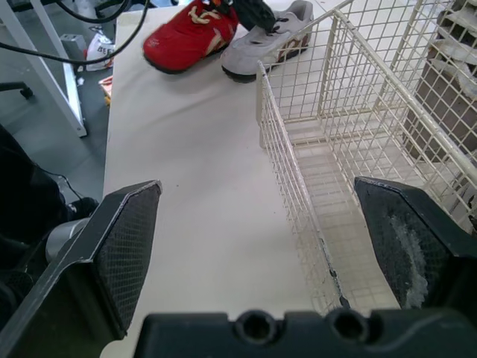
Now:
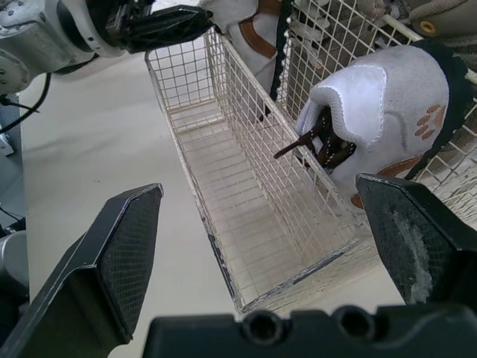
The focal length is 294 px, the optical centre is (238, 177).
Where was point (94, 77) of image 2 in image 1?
[183, 79]
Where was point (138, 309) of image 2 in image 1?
on the gripper
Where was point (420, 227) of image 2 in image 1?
on the gripper
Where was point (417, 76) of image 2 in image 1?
out of view
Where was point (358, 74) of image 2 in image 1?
out of view
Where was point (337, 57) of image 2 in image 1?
out of view
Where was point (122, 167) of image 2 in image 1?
[205, 177]
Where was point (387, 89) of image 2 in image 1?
out of view
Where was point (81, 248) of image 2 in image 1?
on the gripper
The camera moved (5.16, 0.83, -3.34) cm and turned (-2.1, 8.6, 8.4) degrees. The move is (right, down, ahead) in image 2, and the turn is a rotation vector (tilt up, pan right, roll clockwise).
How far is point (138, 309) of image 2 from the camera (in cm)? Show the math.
Same point in image 1: it moves with the camera, so can't triangulate
Depth by eye ≈ 7.7 cm
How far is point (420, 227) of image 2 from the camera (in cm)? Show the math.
Same point in image 1: it moves with the camera, so can't triangulate
Depth by eye ≈ 6.8 cm
